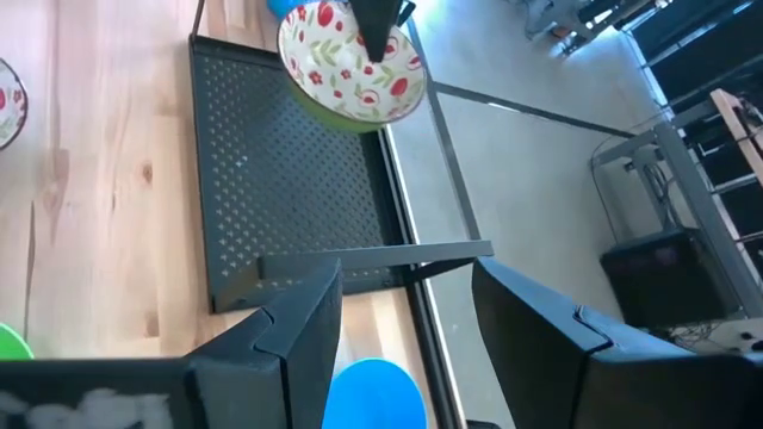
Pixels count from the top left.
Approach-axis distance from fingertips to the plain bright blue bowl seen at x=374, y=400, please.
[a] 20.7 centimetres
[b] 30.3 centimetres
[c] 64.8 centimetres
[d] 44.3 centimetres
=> a
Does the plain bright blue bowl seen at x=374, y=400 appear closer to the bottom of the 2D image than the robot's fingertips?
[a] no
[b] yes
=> b
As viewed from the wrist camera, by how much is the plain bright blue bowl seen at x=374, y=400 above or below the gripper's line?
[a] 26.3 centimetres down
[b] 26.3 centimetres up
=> a
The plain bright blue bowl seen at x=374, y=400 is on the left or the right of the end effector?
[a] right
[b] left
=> b
